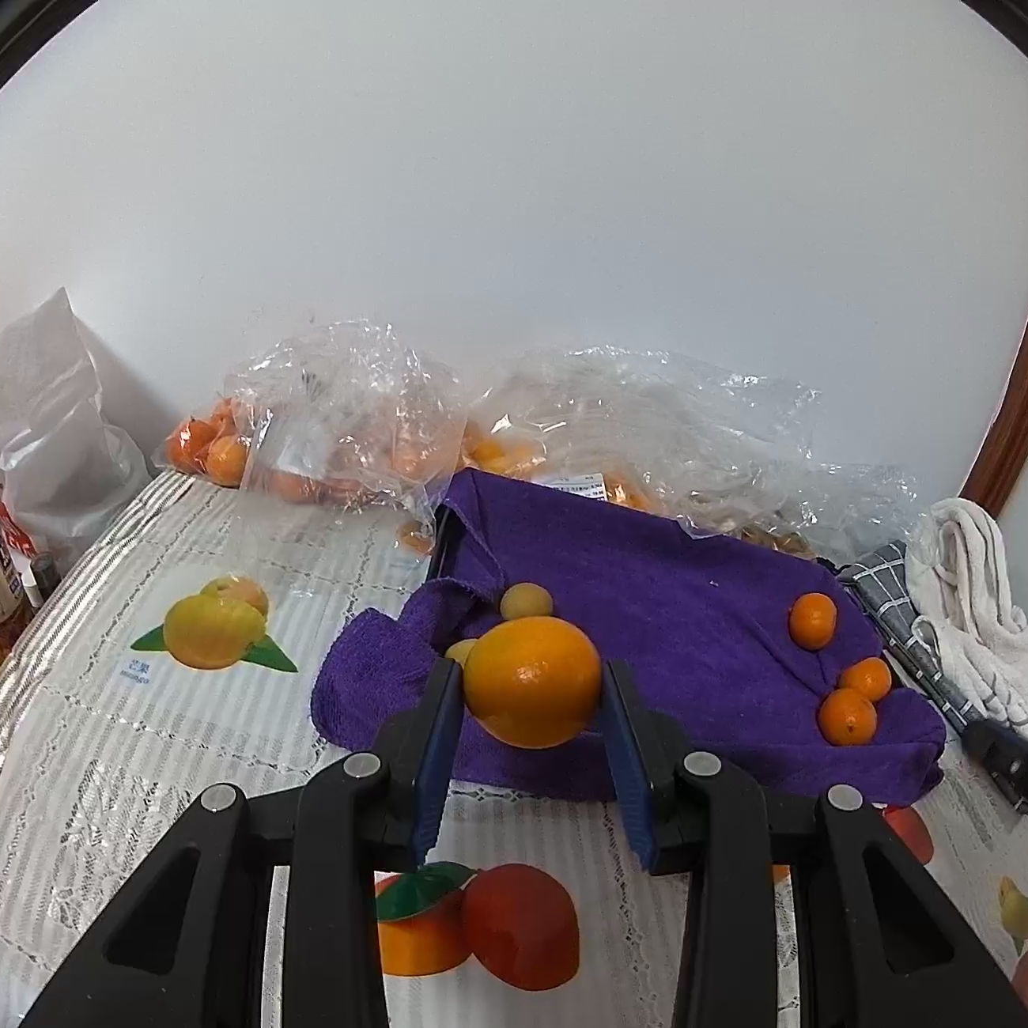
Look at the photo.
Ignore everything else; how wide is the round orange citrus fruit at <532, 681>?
3.4 centimeters.
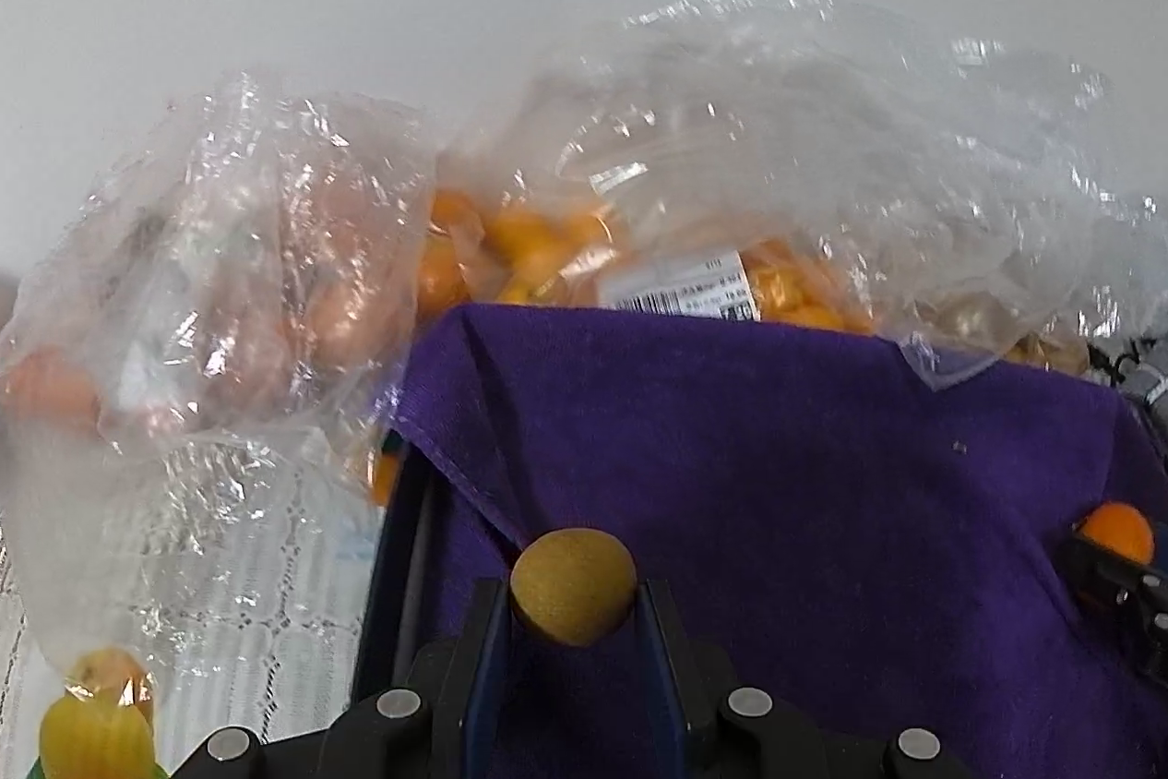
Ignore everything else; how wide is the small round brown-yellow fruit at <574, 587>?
2.6 centimeters.
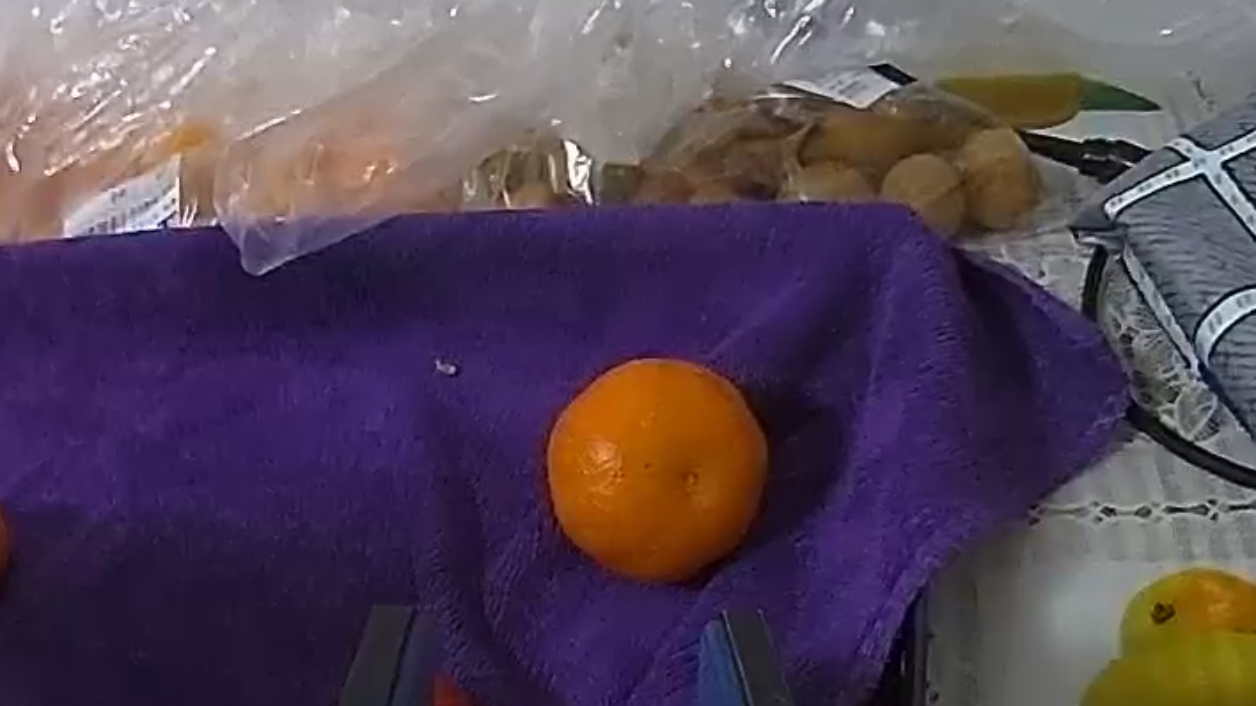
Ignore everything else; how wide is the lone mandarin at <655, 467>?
4.2 centimeters.
